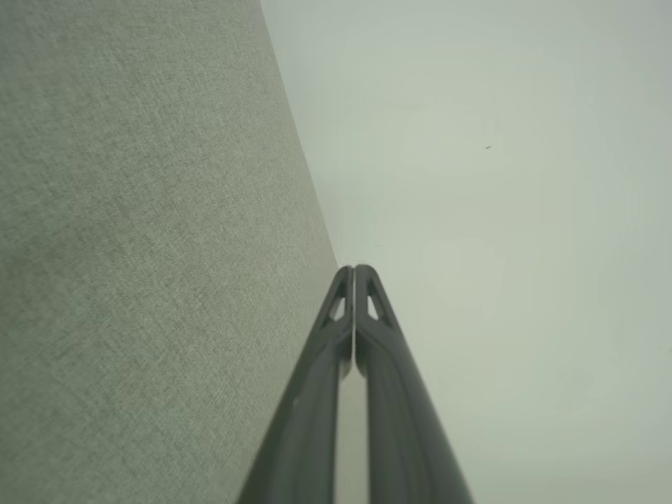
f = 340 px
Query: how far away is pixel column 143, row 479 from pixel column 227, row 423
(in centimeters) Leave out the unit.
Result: 6.4
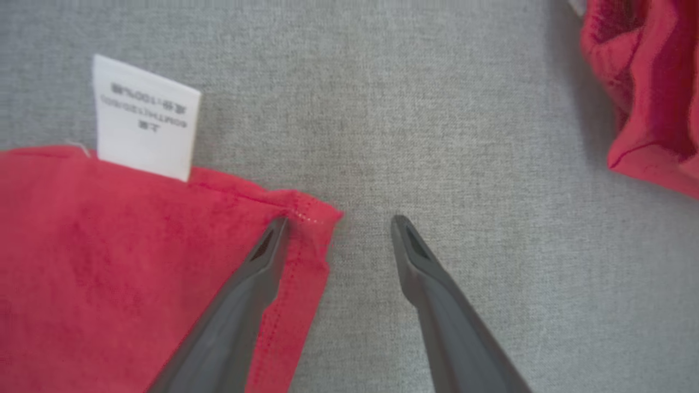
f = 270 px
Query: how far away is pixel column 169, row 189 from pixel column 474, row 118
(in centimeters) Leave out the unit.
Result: 12.3
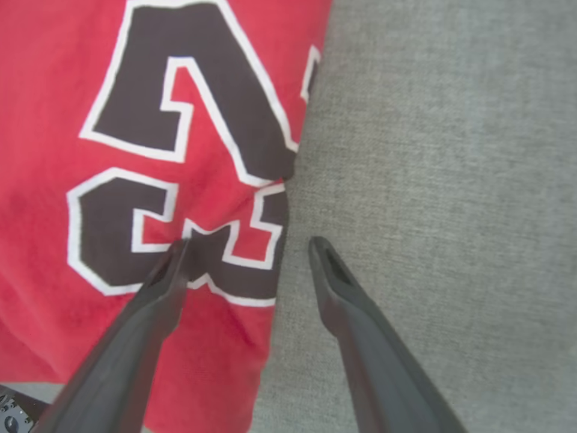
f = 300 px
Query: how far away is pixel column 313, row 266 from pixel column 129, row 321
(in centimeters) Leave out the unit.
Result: 5.8
